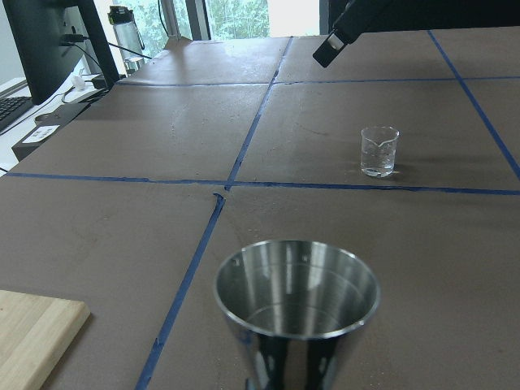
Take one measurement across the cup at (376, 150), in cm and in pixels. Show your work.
Real size ≈ 4.4 cm
Endpoints: (362, 150), (395, 152)
Size in the image = √((395 − 362)² + (152 − 150)²) = 33 px
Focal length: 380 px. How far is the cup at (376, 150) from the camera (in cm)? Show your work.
Distance from the camera = focal length × real size ÷ size in the image = 380 × 4.4 ÷ 33 = 50.7 cm
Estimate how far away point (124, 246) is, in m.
0.467
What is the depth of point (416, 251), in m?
0.416
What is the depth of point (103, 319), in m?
0.382
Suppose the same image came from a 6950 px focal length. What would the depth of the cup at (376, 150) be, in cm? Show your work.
Distance from the camera = focal length × real size ÷ size in the image = 6950 × 4.4 ÷ 33 = 926.7 cm
